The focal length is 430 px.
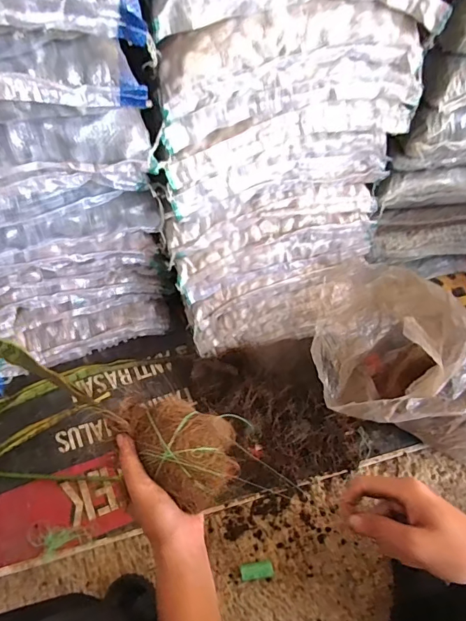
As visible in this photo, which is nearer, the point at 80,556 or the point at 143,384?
the point at 80,556

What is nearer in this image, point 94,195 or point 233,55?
point 233,55

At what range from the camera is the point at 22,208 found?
0.544 metres

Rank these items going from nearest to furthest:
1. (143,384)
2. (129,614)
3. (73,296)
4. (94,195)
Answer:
1. (129,614)
2. (94,195)
3. (73,296)
4. (143,384)

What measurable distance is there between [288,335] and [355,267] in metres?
0.198

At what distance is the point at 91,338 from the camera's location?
79.9 centimetres

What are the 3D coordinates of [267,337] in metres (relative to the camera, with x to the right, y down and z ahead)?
(0.066, 0.057, 0.827)

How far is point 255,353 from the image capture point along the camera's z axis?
794mm

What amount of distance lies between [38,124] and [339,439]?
0.626 meters

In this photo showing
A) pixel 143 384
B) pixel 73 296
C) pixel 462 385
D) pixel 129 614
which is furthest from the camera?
pixel 143 384

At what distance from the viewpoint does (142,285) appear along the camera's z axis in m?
0.783

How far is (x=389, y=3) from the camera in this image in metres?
0.519

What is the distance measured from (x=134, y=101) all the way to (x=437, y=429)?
624 millimetres

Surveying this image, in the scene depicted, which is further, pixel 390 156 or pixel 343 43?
pixel 390 156

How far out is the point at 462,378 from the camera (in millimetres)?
658

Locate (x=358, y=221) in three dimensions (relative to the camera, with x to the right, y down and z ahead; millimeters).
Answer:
(196, -132, 714)

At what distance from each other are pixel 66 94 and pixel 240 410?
0.511 m

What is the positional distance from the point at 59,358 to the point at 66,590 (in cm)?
40.5

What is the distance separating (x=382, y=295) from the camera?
0.727 metres

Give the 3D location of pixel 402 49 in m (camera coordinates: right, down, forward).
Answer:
(0.192, -0.291, 0.553)

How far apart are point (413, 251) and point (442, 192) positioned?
155mm

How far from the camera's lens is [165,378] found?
83.4 cm

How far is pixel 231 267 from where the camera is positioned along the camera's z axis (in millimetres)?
708
